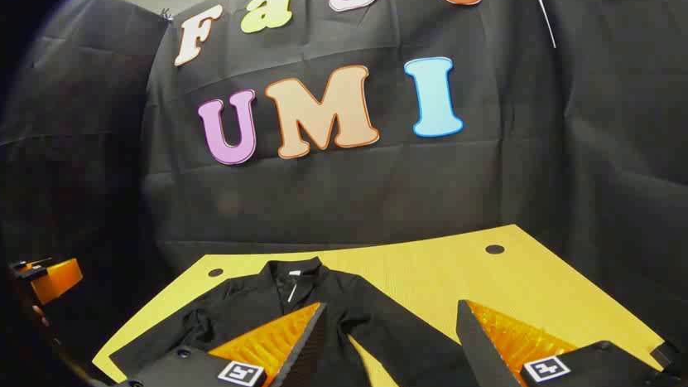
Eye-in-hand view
pixel of the black garment - (324, 379)
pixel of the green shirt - green shirt not visible
